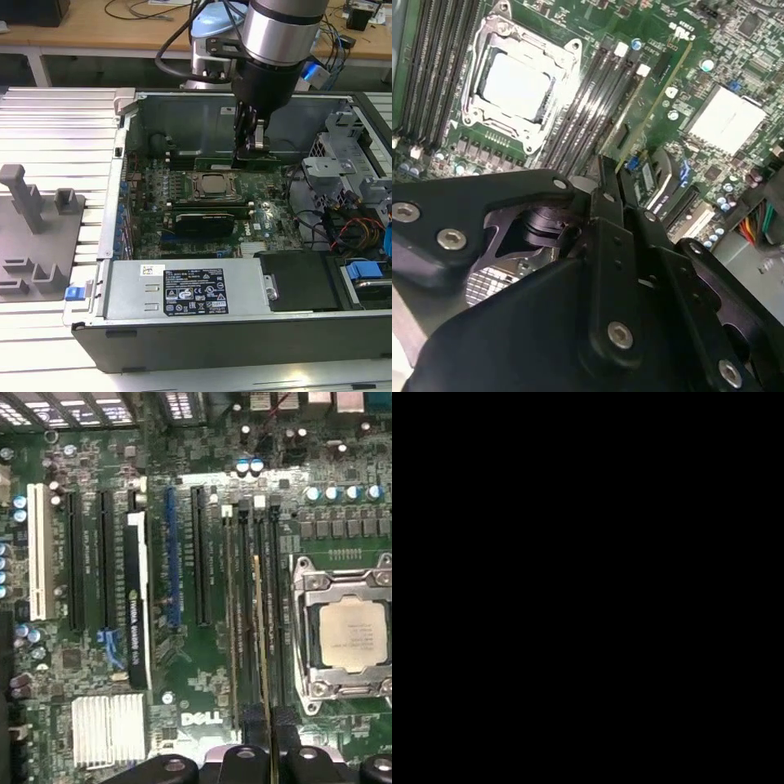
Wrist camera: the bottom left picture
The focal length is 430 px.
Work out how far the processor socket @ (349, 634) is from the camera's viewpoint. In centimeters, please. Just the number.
27.6

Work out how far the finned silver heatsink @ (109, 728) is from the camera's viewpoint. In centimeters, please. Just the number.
26.7

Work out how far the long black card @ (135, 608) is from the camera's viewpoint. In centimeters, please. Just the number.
21.1

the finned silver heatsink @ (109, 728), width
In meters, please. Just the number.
0.044

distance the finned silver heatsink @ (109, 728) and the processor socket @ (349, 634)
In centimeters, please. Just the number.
16.3

